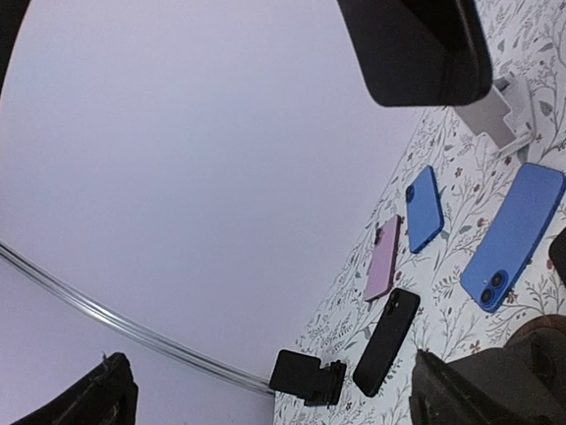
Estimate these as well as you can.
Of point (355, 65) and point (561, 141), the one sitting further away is point (355, 65).
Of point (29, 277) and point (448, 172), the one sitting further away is point (29, 277).
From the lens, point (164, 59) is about 23.9 inches away.
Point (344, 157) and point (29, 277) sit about 34.0 inches from each other.
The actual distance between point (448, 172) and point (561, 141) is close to 8.1 inches.
